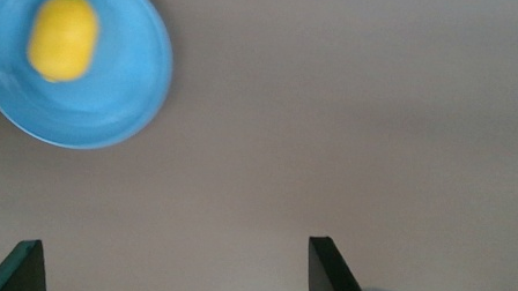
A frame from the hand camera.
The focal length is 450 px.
Q: Would the lemon at (63, 36) need to move right or left in this photo to end up aligned with the gripper?
a) left
b) right
A: b
Q: up or down in the image to move the gripper toward the lemon at (63, 36)?
a) down
b) up
A: b
